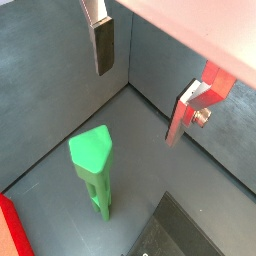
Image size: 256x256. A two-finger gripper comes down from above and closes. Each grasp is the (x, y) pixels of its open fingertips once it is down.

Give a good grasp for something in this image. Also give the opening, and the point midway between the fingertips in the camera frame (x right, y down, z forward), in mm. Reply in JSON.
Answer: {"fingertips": [[68, 182], [123, 156]], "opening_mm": 62, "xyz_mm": [-30, 32, 168]}

